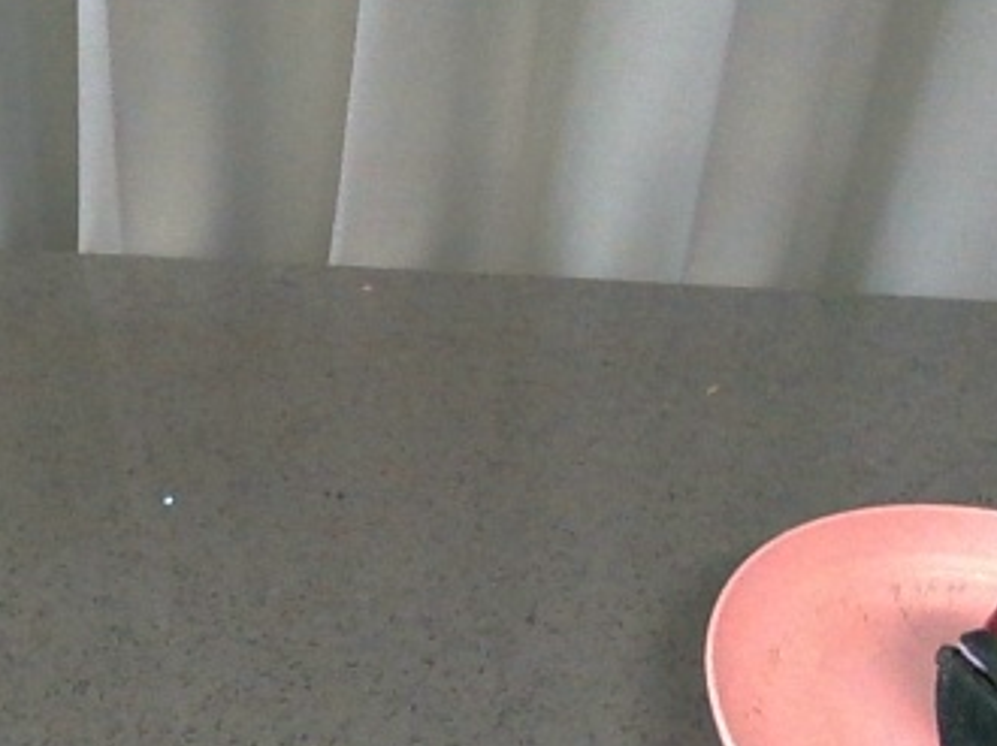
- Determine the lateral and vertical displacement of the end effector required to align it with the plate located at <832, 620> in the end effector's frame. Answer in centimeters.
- Move the gripper 18.2 cm right and 22.6 cm down.
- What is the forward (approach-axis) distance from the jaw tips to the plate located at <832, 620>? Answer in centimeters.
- 27.7 cm along the approach axis.
